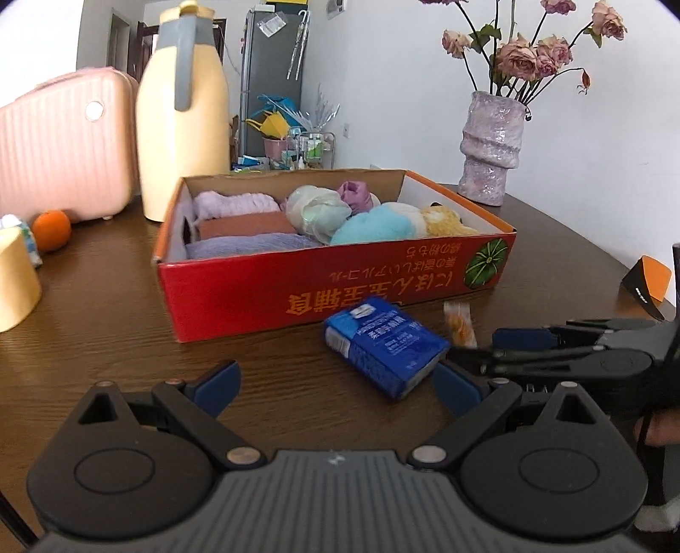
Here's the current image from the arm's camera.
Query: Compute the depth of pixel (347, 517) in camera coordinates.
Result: About 4.2 cm.
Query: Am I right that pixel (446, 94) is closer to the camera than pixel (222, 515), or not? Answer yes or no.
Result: No.
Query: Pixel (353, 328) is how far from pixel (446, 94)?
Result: About 110.9 cm.
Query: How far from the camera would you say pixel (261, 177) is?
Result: About 38.5 cm.
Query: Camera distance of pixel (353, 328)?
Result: About 21.3 cm.
